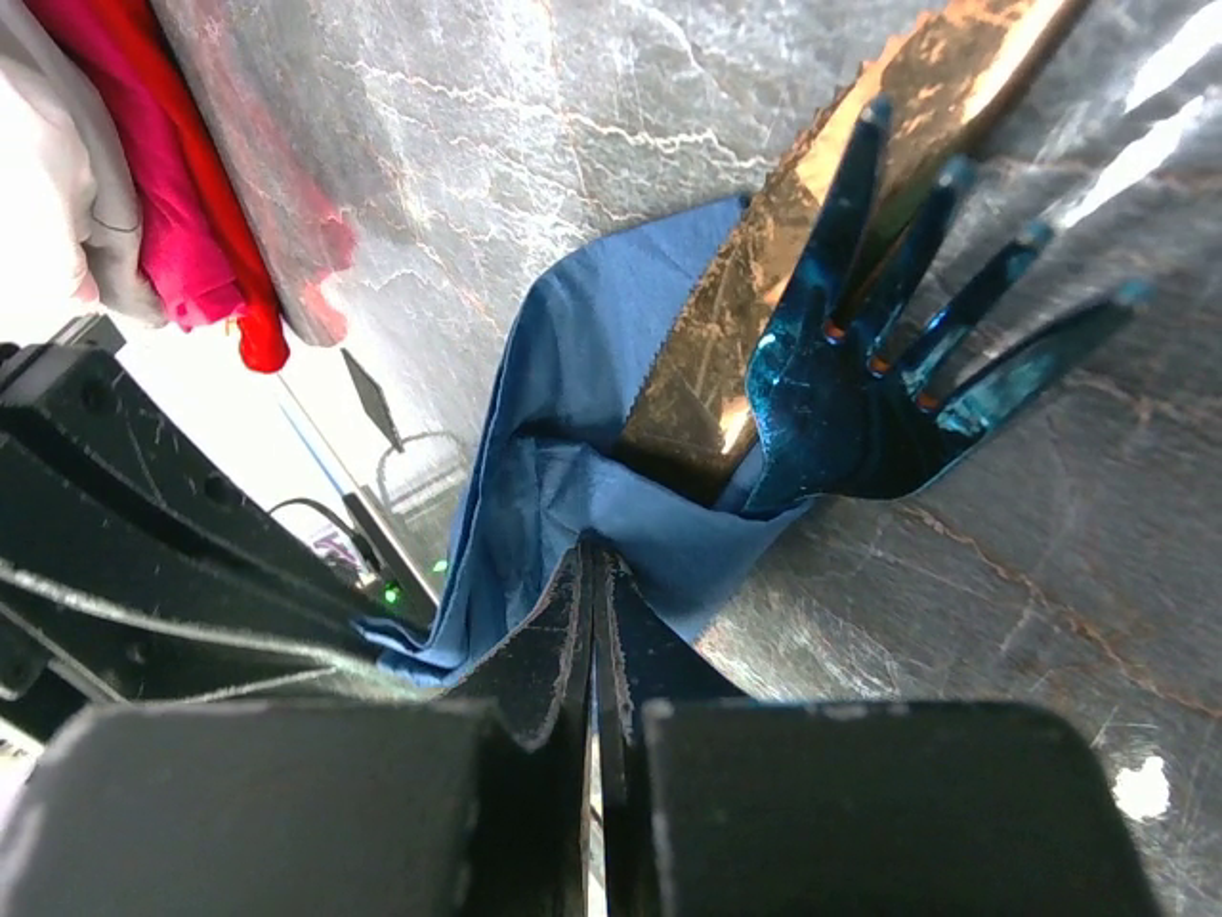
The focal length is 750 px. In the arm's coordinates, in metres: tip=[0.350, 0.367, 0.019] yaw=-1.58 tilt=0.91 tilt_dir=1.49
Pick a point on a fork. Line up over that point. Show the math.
Fork: at (850, 421)
Where the gripper would land: (642, 536)
Offset right in the image ~ 0.040 m
Offset up in the image ~ 0.066 m
Image right, in the arm's axes = (cos(yaw), sin(yaw)) = (cos(-1.58), sin(-1.58)) = (-0.009, -1.000)
Image up, in the arm's axes = (-sin(yaw), cos(yaw)) = (1.000, -0.009)
Move = offset right * image right + offset up * image up = 0.040 * (-0.009, -1.000) + 0.066 * (1.000, -0.009) = (0.066, -0.041) m
Target = tip + move = (0.350, 0.367) + (0.066, -0.041) = (0.416, 0.326) m
Length of the move = sqrt(0.066**2 + (-0.041)**2) = 0.078 m
Lined up already (within 0.02 m)? 0.078 >= 0.02, so no
